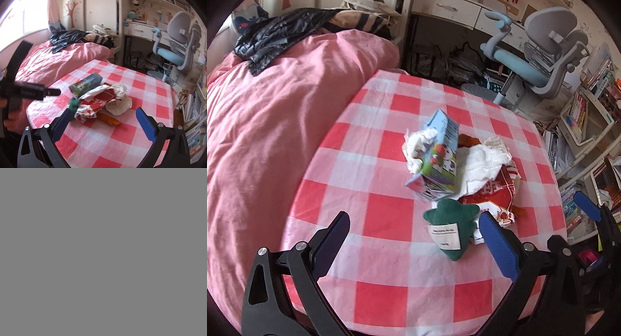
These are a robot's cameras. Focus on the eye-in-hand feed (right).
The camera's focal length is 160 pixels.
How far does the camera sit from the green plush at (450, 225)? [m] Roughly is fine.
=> 0.16 metres from the camera.
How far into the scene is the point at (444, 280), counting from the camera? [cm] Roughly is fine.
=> Depth: 15 centimetres.
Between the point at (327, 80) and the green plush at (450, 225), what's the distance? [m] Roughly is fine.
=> About 0.32 metres.
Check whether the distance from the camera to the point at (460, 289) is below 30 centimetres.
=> Yes
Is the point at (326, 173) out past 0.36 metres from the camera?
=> No
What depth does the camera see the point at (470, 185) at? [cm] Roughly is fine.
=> About 18 centimetres from the camera.
